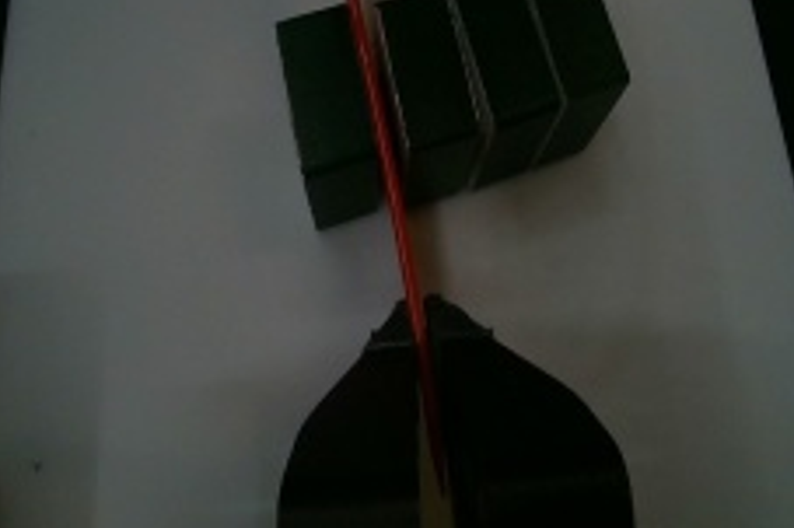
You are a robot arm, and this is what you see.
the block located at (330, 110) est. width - 2 centimetres.
